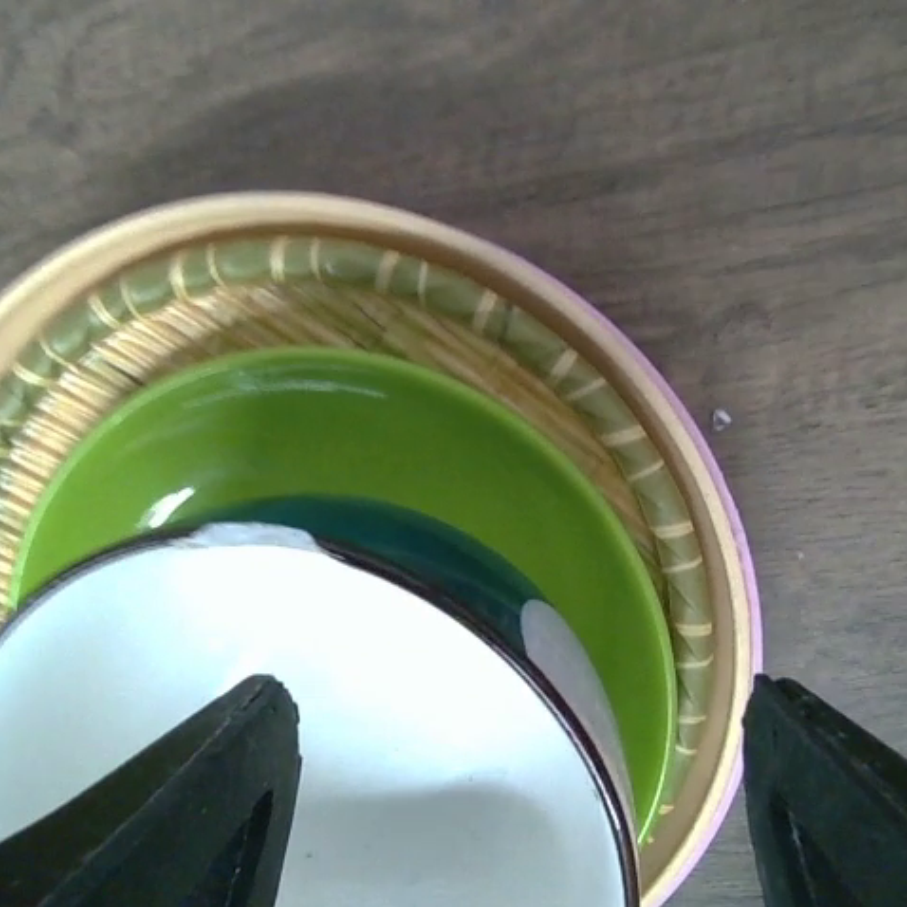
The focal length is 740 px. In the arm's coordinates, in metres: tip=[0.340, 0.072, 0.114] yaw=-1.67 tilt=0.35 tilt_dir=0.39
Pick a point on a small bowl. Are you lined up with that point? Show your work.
Small bowl: pixel (460, 788)
Spot straight below the gripper: (530, 695)
Error right in the image ≈ -0.010 m
Error up in the image ≈ -0.014 m
Image right, in the arm's axes = (cos(yaw), sin(yaw)) = (cos(-1.67), sin(-1.67)) = (-0.099, -0.995)
Image up, in the arm's axes = (-sin(yaw), cos(yaw)) = (0.995, -0.099)
Move = error right × image right + error up × image up = -0.010 × (-0.099, -0.995) + (-0.014) × (0.995, -0.099) = (-0.013, 0.011) m
Target = tip + move = (0.340, 0.072) + (-0.013, 0.011) = (0.327, 0.083) m
Length of the move = √((-0.013)² + 0.011²) = 0.017 m
Lined up (within 0.02 m)? 0.017 < 0.02, so yes
